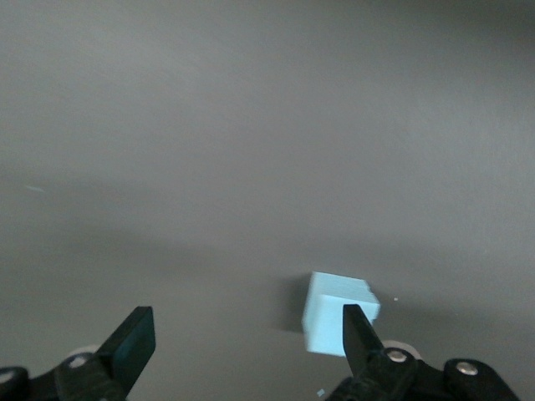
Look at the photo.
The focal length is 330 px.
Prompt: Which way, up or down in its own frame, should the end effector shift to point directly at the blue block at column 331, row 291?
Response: Down.

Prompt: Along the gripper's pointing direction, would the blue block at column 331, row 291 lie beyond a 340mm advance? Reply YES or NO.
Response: NO.

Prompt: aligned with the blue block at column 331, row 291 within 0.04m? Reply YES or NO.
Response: NO.

